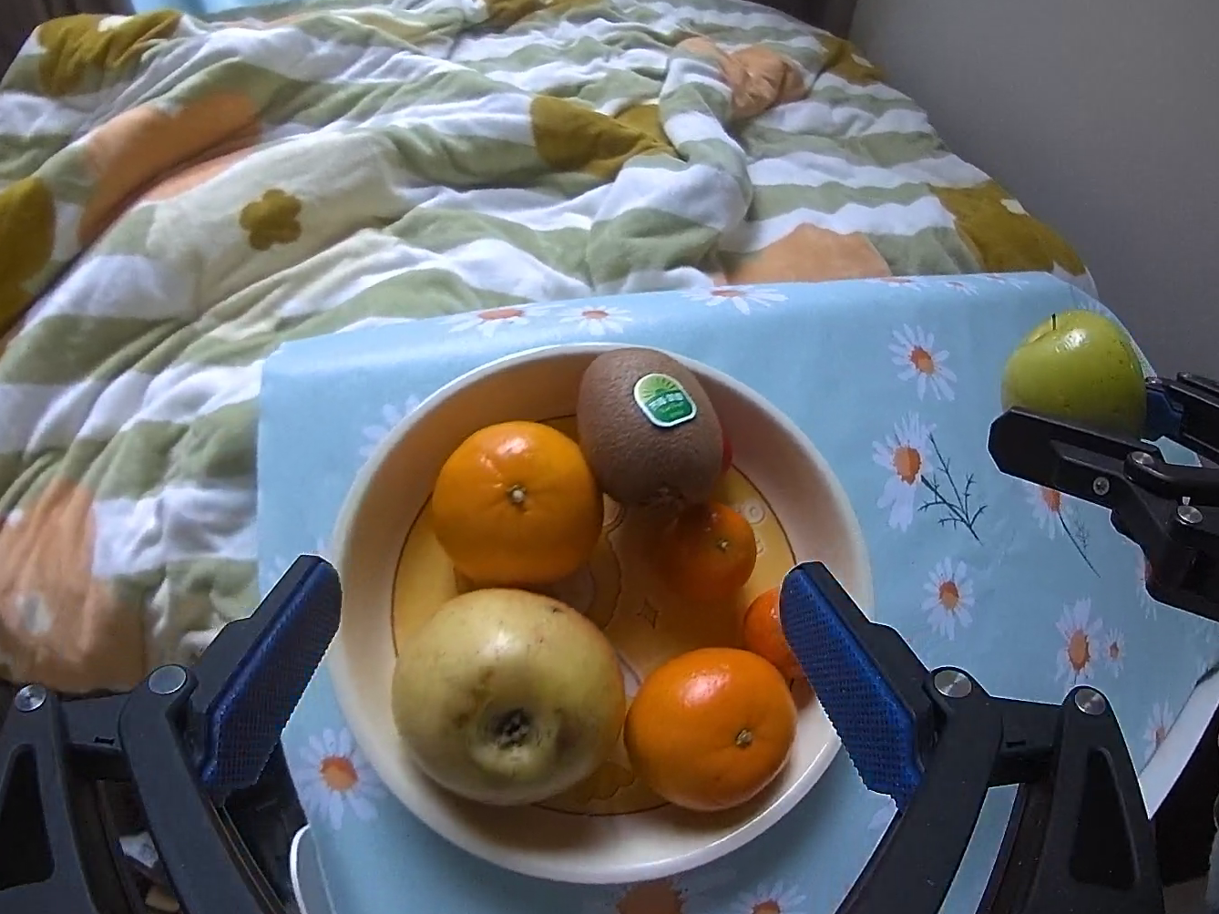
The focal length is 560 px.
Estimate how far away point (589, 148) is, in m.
0.582
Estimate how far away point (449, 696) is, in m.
0.131
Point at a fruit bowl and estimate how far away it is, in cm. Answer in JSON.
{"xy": [609, 830], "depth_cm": 15.4}
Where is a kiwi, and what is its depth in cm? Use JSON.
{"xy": [650, 431], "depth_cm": 17.6}
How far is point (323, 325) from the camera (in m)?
0.457
